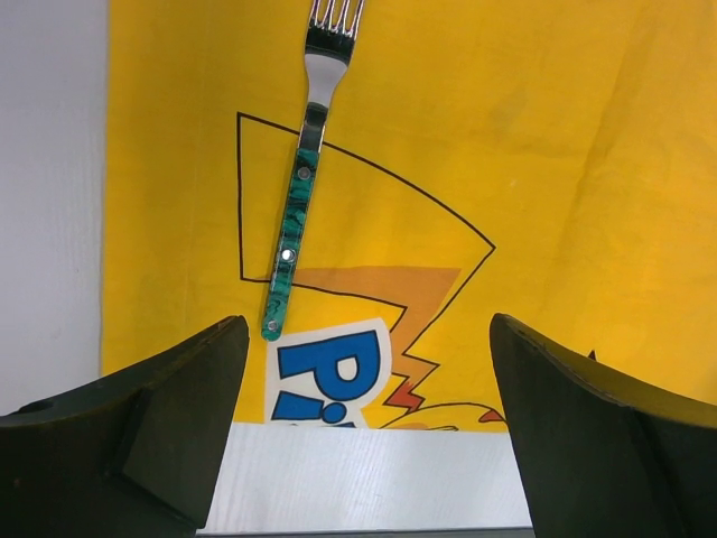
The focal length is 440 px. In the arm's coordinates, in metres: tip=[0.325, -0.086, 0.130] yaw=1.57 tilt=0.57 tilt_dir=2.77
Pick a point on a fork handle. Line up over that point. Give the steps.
Fork handle: at (307, 157)
Going straight down, the gripper lands at: (325, 240)
Error right in the picture ≈ -0.009 m
Error up in the picture ≈ 0.048 m
Picture right, in the arm's axes = (cos(yaw), sin(yaw)) = (cos(1.57), sin(1.57)) = (0.001, 1.000)
Picture up, in the arm's axes = (-sin(yaw), cos(yaw)) = (-1.000, 0.001)
Move = error right · picture right + error up · picture up = -0.009 · (0.001, 1.000) + 0.048 · (-1.000, 0.001) = (-0.048, -0.009) m
New position = tip + move = (0.325, -0.086) + (-0.048, -0.009) = (0.277, -0.095) m
Distance to move = √((-0.048)² + (-0.009)²) = 0.049 m
Already lined up (within 0.02 m)? 0.049 ≥ 0.02, so no
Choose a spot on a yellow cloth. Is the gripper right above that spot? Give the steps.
Yellow cloth: at (541, 131)
Going straight down, the gripper lands at: (325, 240)
Error right in the picture ≈ 0.127 m
Error up in the picture ≈ 0.058 m
Picture right, in the arm's axes = (cos(yaw), sin(yaw)) = (cos(1.57), sin(1.57)) = (0.001, 1.000)
Picture up, in the arm's axes = (-sin(yaw), cos(yaw)) = (-1.000, 0.001)
Move = error right · picture right + error up · picture up = 0.127 · (0.001, 1.000) + 0.058 · (-1.000, 0.001) = (-0.058, 0.127) m
New position = tip + move = (0.325, -0.086) + (-0.058, 0.127) = (0.267, 0.041) m
Distance to move = √((-0.058)² + 0.127²) = 0.140 m
Lined up (within 0.02 m)? 0.140 ≥ 0.02, so no
